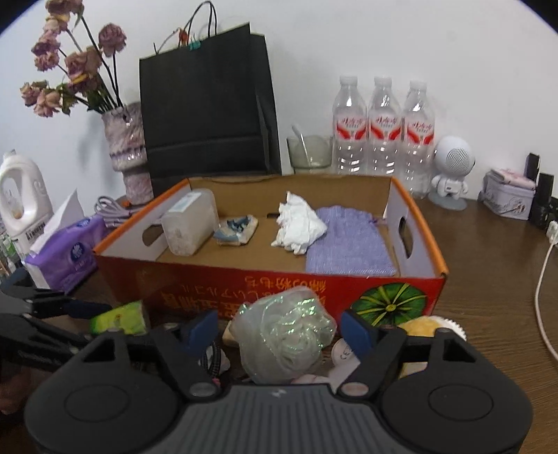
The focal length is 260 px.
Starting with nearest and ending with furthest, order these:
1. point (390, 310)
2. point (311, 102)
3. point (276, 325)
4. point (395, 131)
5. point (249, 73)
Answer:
point (276, 325) < point (390, 310) < point (249, 73) < point (395, 131) < point (311, 102)

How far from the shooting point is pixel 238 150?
41.5 cm

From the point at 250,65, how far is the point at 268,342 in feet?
1.307

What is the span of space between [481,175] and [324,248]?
420 millimetres

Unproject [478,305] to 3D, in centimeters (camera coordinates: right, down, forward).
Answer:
(20.9, 5.7, 21.2)

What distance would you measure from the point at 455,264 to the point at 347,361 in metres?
0.209

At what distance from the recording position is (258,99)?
0.370 m

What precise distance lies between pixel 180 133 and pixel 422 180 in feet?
1.527

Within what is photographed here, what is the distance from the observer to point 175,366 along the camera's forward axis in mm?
64

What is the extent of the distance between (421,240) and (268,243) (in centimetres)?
19.5

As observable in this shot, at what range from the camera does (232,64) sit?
1.108 feet

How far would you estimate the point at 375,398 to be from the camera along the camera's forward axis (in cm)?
5.6

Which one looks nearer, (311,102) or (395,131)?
(395,131)

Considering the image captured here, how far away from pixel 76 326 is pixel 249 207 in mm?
306

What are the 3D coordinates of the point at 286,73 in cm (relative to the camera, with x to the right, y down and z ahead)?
(1.2, -34.6, 41.7)

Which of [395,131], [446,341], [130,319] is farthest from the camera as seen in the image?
[395,131]

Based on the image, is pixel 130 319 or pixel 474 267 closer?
pixel 130 319

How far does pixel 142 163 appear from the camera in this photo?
490 millimetres

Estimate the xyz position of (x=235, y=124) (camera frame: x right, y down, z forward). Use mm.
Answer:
(-75, -212, 391)

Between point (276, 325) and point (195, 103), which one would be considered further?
point (195, 103)

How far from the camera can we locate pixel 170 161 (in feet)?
1.484

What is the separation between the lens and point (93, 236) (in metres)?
0.314

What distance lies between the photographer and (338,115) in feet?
1.320
